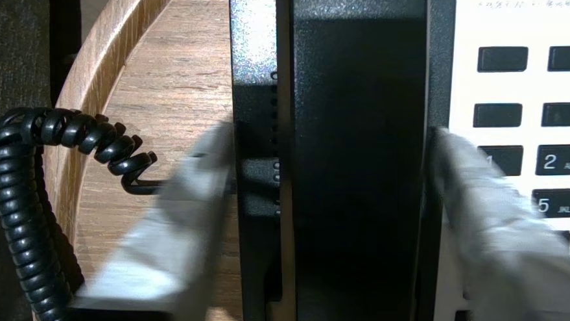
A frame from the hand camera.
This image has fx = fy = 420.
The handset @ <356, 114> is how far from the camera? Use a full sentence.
The handset @ <356, 114> sits 88 mm from the camera.
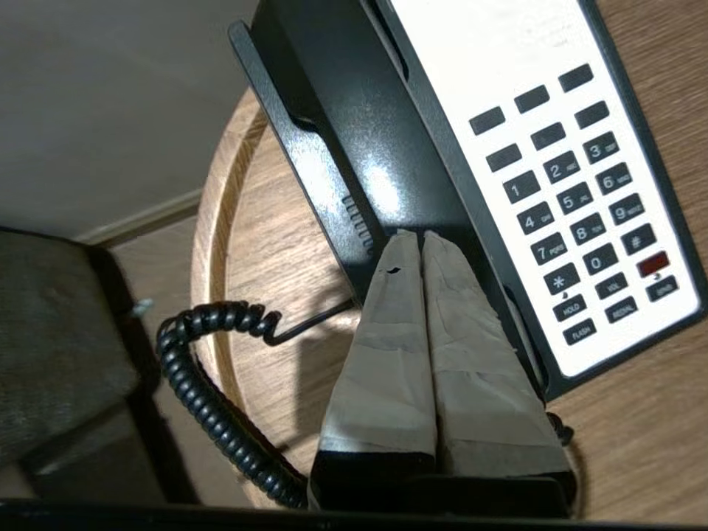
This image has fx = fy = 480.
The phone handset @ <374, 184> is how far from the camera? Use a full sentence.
The phone handset @ <374, 184> sits 199 mm from the camera.
